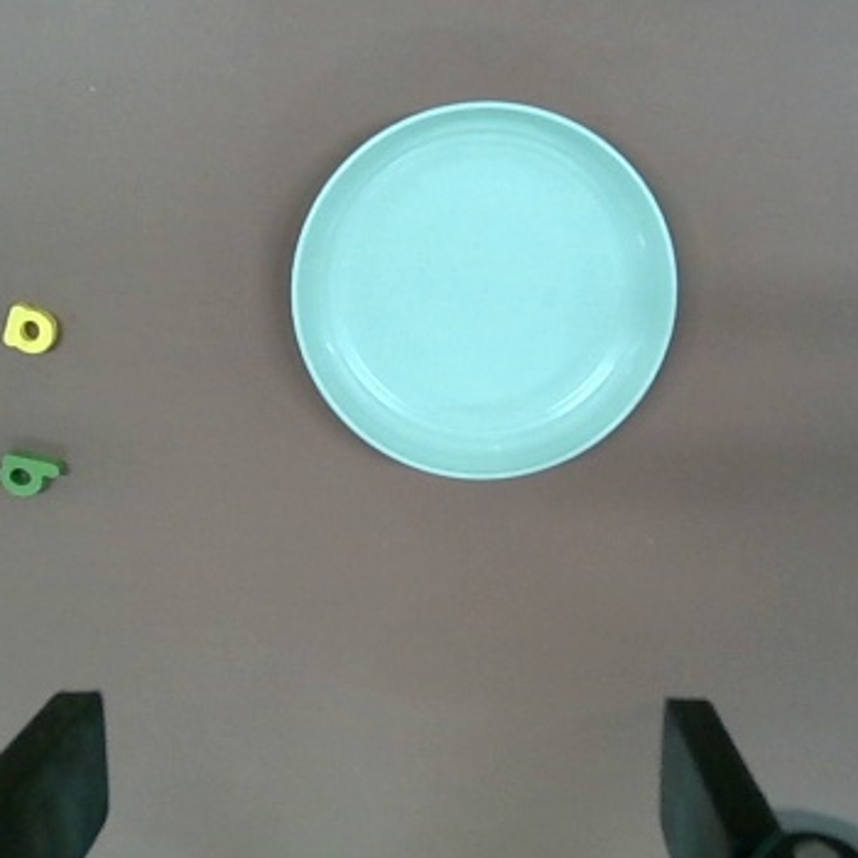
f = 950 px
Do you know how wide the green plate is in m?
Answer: Roughly 0.200 m
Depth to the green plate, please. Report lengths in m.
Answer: Roughly 0.510 m
